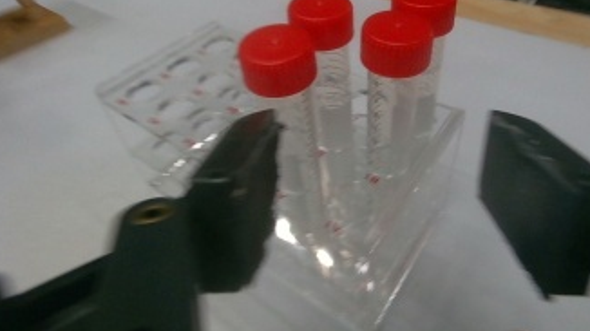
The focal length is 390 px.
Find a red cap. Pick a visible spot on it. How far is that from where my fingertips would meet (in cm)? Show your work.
Where the fingertips would meet: pixel (372, 141), depth ≈ 11.2 cm
Red cap: pixel (275, 55), depth ≈ 10.1 cm
Ahead = object depth - fingertip depth = 10.1 - 11.2 = -1.1 cm
Right of the fingertips ≈ -2.6 cm
Down from the fingertips ≈ -2.3 cm
Straight-line distance = sqrt(ahead^2 + right^2 + down^2) = sqrt((-1.1)^2 + (-2.6)^2 + (-2.3)^2) = 3.6 cm
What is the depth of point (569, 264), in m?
0.070
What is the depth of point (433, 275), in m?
0.187
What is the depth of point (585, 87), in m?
0.282
